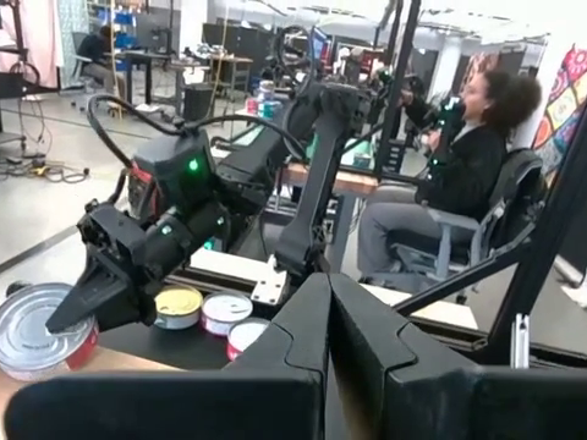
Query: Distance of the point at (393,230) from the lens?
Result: The depth of the point at (393,230) is 7.3 feet.
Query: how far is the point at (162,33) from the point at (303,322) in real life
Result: distance from the point at (303,322) to the point at (162,33) is roughly 17.7 feet
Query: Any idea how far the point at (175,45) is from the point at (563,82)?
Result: Taking depth into account, the point at (175,45) and the point at (563,82) are 14.2 feet apart.
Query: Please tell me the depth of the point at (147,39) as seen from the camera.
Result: In this image, the depth of the point at (147,39) is roughly 15.3 feet.
